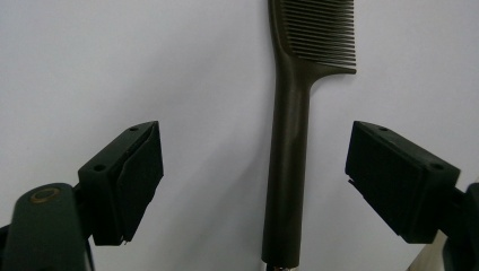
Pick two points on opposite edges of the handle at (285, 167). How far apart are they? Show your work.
Actual span: about 1.8 cm
Edges: (269, 167), (304, 169)
Span in pixels = sqrt((304 - 269)^2 + (169 - 167)^2) = 35 px
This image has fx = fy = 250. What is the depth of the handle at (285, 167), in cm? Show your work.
Distance = focal length * actual span / span in pixels = 250 * 1.8 / 35 = 12.9 cm
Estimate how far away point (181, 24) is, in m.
0.144
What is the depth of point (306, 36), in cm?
13.8
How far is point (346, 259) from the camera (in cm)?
13.6
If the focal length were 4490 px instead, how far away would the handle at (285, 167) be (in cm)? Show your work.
Distance = focal length * actual span / span in pixels = 4490 * 1.8 / 35 = 230.9 cm
